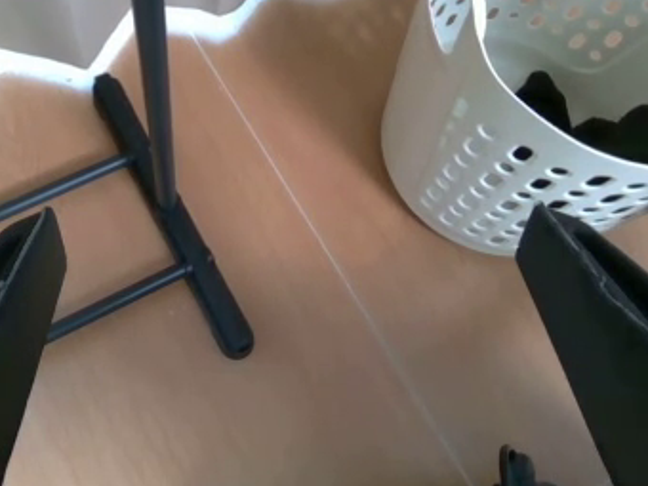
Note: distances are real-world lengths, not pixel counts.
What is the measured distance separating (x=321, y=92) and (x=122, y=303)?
40.2 cm

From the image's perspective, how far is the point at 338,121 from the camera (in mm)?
870

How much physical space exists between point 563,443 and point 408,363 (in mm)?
206

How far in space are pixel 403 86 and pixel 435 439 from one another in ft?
1.34

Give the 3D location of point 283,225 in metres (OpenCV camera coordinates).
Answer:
(-0.054, -0.022, 0.801)

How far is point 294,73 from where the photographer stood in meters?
0.88

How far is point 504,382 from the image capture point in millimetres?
790

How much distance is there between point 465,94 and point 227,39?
0.44 m

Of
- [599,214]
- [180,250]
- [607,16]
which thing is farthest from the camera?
[607,16]

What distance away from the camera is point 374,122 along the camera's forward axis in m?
0.88

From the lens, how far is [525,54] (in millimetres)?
917

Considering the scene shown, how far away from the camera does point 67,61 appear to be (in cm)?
76.9

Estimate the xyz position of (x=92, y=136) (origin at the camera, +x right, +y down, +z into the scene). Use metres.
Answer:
(-0.303, -0.140, 0.791)

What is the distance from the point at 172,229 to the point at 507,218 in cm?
37.8

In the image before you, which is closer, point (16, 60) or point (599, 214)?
point (599, 214)

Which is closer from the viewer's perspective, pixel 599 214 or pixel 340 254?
pixel 599 214

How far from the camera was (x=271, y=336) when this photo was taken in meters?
0.75

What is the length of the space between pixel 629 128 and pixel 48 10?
642 millimetres

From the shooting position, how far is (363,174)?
849 mm

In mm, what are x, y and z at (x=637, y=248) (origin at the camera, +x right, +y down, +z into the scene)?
(415, 8, 882)

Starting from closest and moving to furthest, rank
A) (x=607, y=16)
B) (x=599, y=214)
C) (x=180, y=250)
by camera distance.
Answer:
(x=599, y=214)
(x=180, y=250)
(x=607, y=16)

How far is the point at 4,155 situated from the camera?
759 millimetres
